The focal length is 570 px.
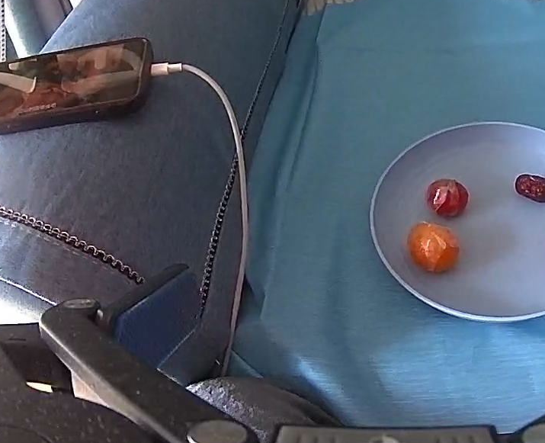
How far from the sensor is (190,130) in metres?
0.409

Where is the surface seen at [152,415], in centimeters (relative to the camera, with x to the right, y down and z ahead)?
(-1.7, 2.6, 7.3)

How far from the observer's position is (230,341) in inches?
16.04

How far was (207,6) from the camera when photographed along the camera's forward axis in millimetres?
492

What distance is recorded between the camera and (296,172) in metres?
0.495

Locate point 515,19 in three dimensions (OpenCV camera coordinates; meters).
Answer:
(0.280, -0.233, 0.586)

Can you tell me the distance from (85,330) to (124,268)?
0.246 meters

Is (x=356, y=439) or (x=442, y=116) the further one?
(x=442, y=116)

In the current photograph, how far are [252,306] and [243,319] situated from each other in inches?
0.49

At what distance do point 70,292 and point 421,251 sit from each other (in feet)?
0.795

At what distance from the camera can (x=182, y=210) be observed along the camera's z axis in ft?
1.273

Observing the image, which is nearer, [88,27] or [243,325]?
[243,325]

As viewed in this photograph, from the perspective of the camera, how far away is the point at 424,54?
0.583 m

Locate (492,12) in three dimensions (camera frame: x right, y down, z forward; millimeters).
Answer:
(258, -247, 604)

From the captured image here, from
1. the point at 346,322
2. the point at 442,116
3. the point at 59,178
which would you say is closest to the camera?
the point at 59,178

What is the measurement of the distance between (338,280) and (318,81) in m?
0.237

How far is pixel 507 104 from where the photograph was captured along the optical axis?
1.674ft

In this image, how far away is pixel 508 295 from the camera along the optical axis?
382 mm

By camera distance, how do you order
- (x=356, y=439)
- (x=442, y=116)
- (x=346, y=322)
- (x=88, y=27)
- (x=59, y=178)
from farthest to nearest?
(x=442, y=116), (x=88, y=27), (x=346, y=322), (x=59, y=178), (x=356, y=439)

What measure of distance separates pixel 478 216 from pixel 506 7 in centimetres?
32.9

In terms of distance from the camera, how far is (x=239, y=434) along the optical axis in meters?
0.068

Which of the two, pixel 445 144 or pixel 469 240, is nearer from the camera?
pixel 469 240

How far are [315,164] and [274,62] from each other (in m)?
0.158
